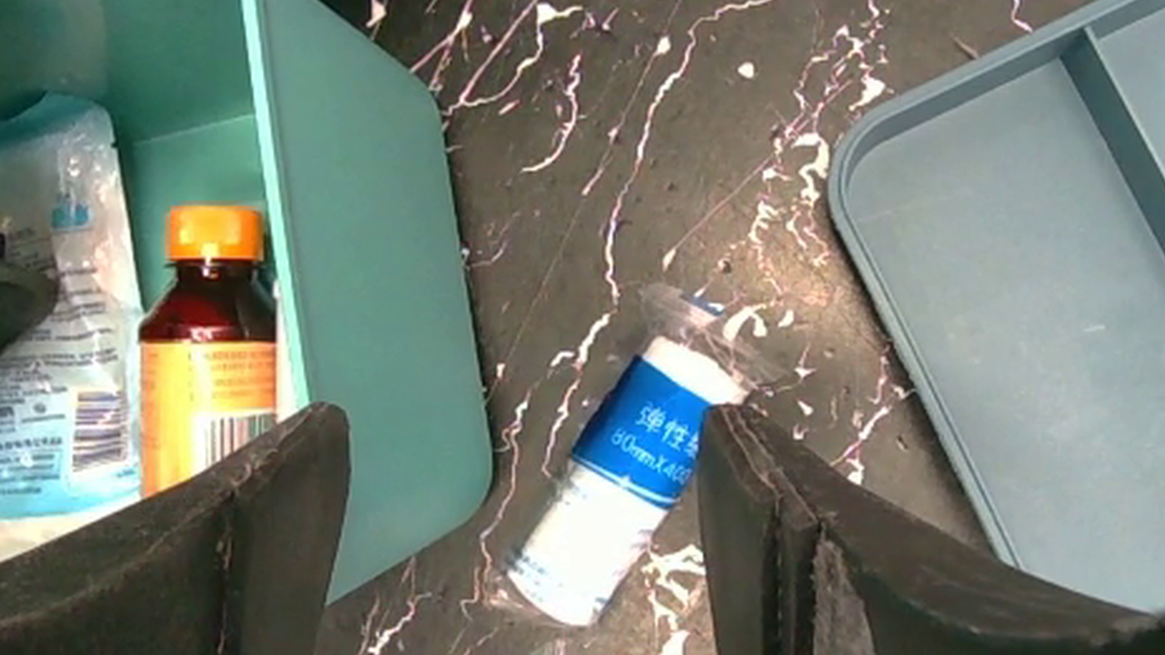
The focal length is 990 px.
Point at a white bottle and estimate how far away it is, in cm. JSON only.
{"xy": [626, 478], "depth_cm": 27.0}
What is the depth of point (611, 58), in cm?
30.7
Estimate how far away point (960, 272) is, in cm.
27.9
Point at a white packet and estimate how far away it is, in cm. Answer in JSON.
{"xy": [46, 437], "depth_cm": 31.5}
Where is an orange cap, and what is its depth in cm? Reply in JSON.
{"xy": [202, 232], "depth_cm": 29.3}
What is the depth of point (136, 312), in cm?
32.0
